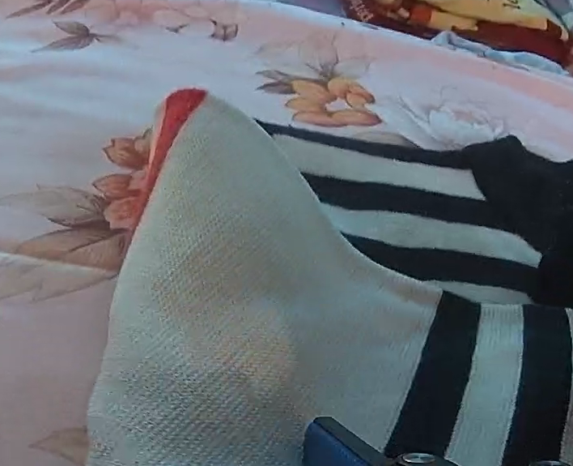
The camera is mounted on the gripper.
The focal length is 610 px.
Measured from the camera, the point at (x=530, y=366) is 207 mm away.
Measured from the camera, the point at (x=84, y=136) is 284 mm away.
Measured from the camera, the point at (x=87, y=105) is 303 mm away.
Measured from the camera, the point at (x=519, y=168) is 315 mm away.
